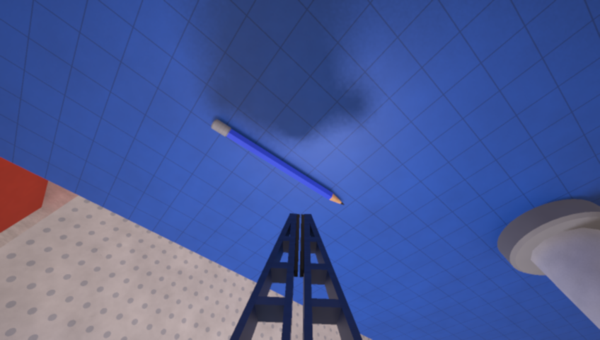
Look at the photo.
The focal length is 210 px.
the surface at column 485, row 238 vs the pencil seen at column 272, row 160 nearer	pencil seen at column 272, row 160
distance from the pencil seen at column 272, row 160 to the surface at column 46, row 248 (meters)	0.55
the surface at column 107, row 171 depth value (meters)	0.20
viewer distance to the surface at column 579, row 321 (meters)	0.31
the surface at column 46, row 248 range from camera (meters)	0.42
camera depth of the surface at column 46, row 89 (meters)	0.16
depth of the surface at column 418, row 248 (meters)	0.24
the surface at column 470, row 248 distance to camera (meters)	0.24
